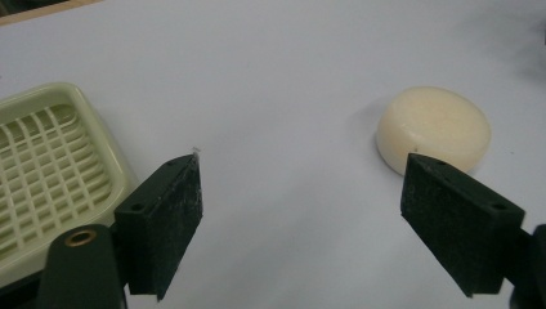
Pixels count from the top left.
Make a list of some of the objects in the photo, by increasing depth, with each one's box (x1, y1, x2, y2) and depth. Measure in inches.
1. light green plastic basket: [0, 82, 135, 287]; 6.6 in
2. round cream-colored object: [376, 86, 491, 175]; 6.8 in

